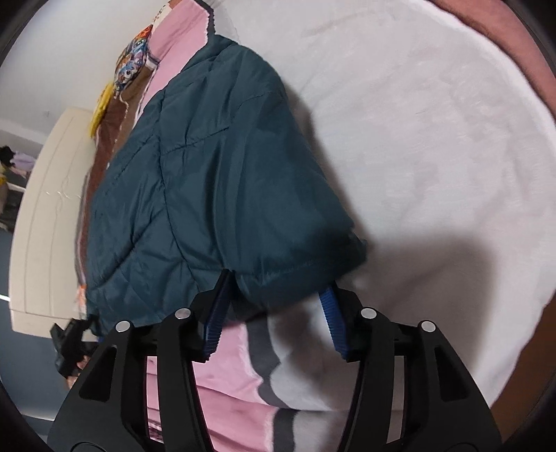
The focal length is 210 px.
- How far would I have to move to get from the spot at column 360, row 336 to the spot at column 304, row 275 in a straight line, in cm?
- 4.1 cm
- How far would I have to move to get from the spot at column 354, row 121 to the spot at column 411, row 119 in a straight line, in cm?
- 4.9 cm
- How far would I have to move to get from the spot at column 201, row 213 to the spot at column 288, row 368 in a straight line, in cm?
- 12.9 cm
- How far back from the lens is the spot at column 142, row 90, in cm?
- 73.3 cm
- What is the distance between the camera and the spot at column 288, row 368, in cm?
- 13.0 cm
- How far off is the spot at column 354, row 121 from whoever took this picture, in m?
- 0.155 m
